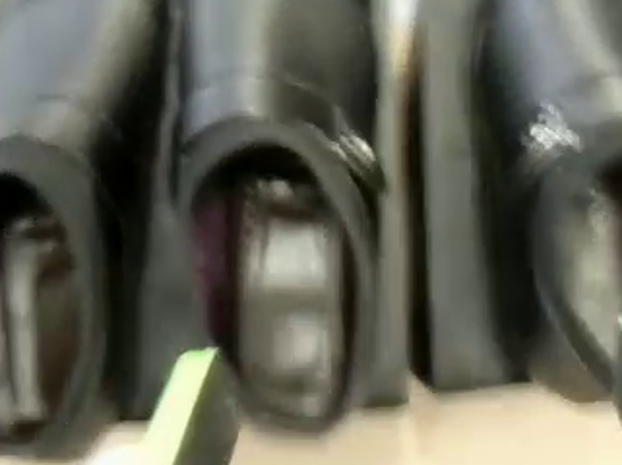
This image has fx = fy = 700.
Prompt: Which is closer: the shoes seen at (51,188), the stand seen at (442,204)?
Response: shoes

Prompt: I need to know: is point (588,252) over 40 centimetres from the camera? Yes or no?
Response: No

Prompt: Compute the depth of point (62,353) in camera coordinates. Measure in cm.
Response: 29.5

Prompt: Find the distance between point (555,18) and the camera. Measure in cm.
Response: 28.8

Prompt: Is it point (330,167) or point (53,276) that's closer to the camera?
Response: point (330,167)

Prompt: Find the distance between point (603,260) and the camera. Measure in cm.
Response: 29.5

Prompt: How far is point (529,28) from where the picture was taken (cm)?
Response: 29.4

